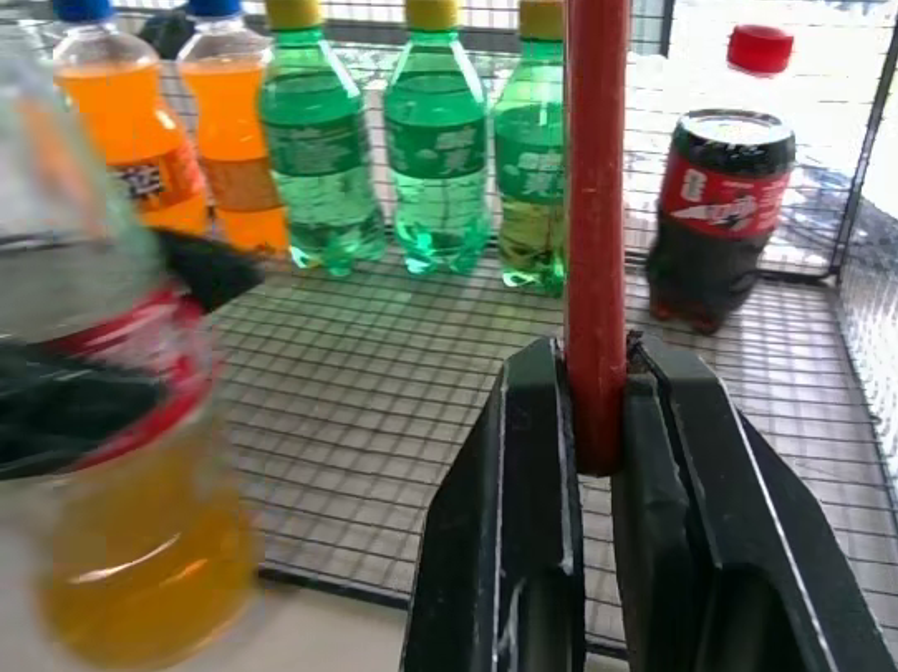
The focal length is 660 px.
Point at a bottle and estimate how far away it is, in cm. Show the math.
Position in the image: (436, 98)
Opposite edges: (387, 133), (485, 130)
Size in pixels = sqrt((485 - 387)^2 + (133 - 130)^2) = 98 px
Real size ≈ 5.4 cm
Distance = focal length * real size / size in pixels = 660 * 5.4 / 98 = 36.4 cm
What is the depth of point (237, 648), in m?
0.219
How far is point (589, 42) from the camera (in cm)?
7.6
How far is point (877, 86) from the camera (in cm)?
35.1
